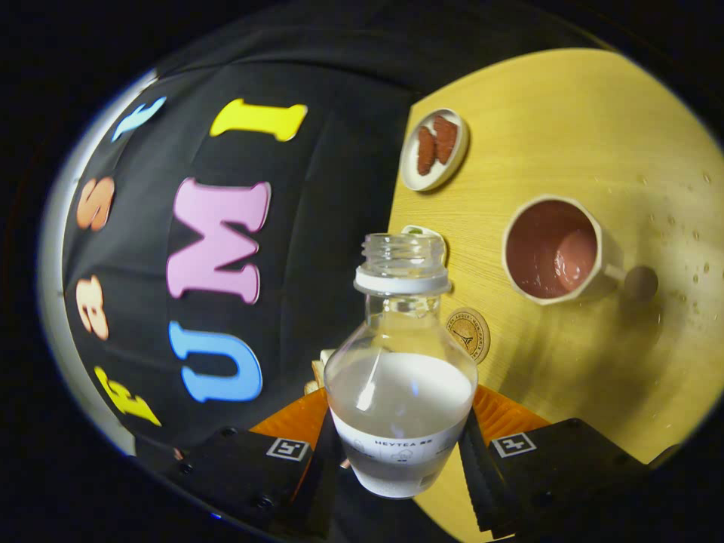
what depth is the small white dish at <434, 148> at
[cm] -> The small white dish at <434, 148> sits about 43.6 cm away.
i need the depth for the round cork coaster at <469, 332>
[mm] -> The depth is 314 mm.
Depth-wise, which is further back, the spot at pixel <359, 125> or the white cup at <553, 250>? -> The spot at pixel <359, 125> lies farther out.
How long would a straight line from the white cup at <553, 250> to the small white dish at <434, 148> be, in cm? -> 36.9 cm
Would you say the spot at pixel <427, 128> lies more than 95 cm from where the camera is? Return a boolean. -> false
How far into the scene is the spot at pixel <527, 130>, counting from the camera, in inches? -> Somewhere near 9.3 in.
